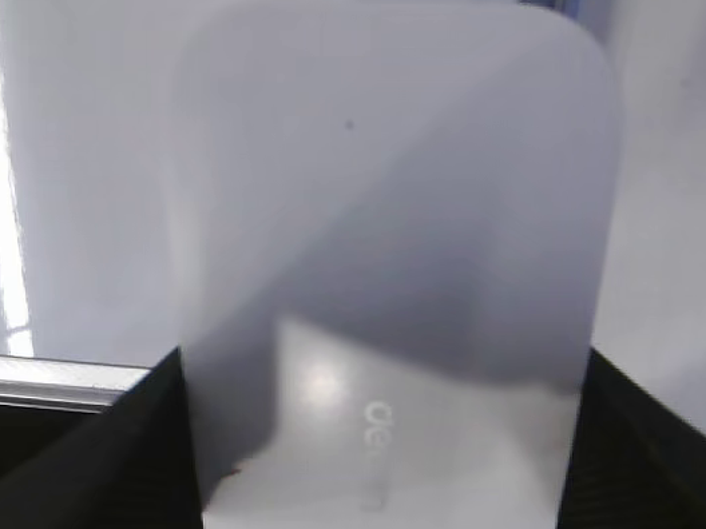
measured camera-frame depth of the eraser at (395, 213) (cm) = 9
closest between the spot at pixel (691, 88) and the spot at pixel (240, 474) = spot at pixel (240, 474)
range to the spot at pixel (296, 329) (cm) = 10
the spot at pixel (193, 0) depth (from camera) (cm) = 20
